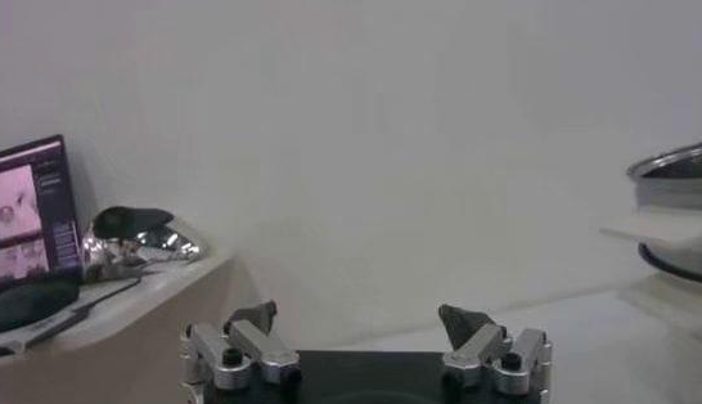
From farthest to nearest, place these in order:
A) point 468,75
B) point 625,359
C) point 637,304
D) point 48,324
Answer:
1. point 468,75
2. point 625,359
3. point 48,324
4. point 637,304

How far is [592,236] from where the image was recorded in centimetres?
65.9

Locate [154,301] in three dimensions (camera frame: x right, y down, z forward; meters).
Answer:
(-0.223, 0.113, 0.472)

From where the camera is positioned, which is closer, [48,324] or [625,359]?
[48,324]

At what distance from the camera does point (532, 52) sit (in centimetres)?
63.9

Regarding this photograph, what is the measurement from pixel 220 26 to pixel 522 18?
0.470 metres

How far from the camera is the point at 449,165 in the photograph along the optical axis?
670 millimetres

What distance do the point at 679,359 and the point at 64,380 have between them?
3.121 ft

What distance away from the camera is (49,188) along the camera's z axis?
0.697 metres

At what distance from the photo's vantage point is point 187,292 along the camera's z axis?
73.9 cm

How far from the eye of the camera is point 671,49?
61.7 cm

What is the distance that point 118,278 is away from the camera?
0.642m

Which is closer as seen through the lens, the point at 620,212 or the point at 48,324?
the point at 48,324

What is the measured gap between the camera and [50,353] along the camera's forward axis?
1.194 ft

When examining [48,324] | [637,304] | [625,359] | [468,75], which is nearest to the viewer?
[637,304]

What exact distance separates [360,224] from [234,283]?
0.244 metres

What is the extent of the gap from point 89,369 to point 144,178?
0.386m

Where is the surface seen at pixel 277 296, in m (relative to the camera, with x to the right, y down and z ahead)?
(-0.128, 0.162, 0.723)

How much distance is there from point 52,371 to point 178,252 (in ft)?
1.309

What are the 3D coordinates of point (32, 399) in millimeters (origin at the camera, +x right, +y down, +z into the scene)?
(-618, 382, 796)

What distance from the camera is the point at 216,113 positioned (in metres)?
0.697

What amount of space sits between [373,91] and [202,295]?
0.454 meters

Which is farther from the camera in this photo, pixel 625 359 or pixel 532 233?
pixel 532 233
